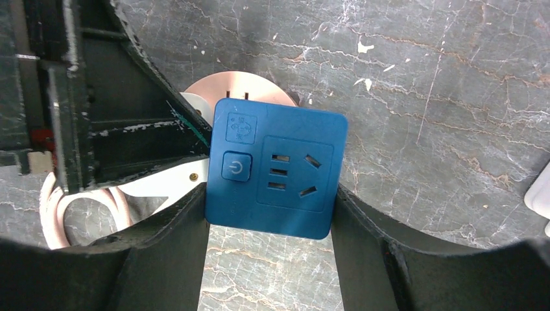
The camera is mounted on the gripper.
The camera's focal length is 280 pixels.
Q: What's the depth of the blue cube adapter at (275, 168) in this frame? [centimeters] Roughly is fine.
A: about 12 centimeters
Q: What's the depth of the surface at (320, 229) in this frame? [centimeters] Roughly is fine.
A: about 13 centimeters
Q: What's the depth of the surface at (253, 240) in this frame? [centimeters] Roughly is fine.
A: about 23 centimeters
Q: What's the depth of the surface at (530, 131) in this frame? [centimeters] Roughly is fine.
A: about 19 centimeters
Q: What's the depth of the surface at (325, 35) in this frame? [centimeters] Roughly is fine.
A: about 20 centimeters
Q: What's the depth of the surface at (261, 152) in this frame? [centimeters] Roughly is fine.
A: about 12 centimeters
